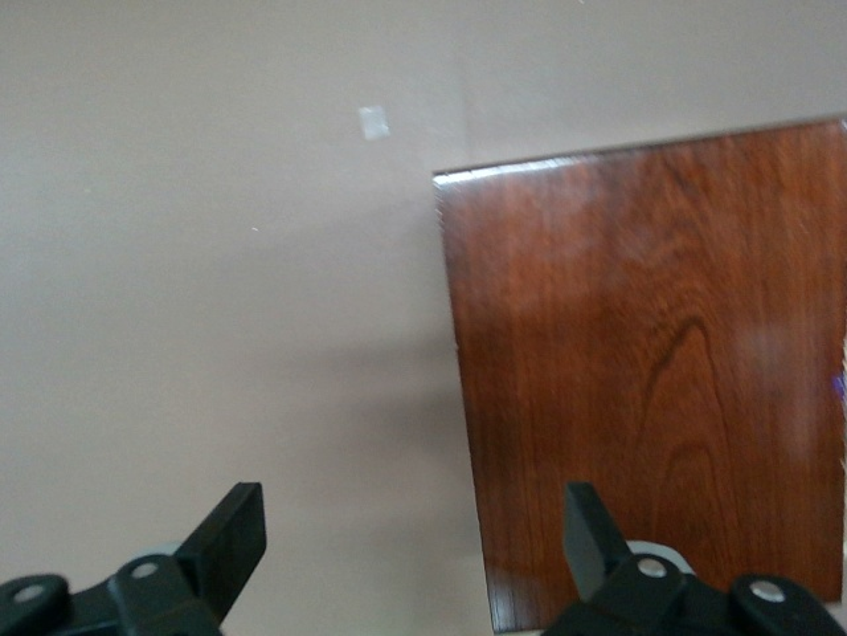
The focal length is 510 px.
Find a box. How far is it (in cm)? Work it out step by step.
Location: (635, 372)
Endpoints: (639, 147), (694, 566)
Size in pixels = √((694 - 639)² + (566 - 147)²) = 423 px
Physical size ≈ 29.8 cm
Depth = focal length · physical size / size in pixels = 510 · 29.8 / 423 = 35.9 cm
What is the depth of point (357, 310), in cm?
54.9
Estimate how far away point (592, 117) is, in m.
0.503
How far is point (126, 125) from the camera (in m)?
0.521
